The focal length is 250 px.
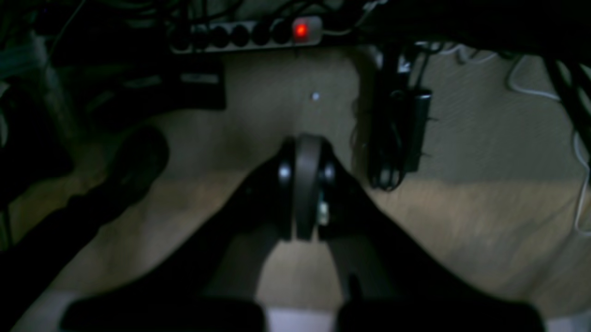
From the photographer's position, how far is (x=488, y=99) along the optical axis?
0.611 ft

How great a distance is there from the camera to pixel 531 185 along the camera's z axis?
21.0 cm

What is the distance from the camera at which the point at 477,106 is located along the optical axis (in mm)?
190

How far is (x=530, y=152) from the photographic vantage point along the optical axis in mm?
199

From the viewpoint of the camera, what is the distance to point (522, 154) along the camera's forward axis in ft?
0.66

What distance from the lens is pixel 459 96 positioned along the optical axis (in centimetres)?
18.8

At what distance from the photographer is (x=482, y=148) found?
0.20 m

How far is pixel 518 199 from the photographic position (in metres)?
0.22
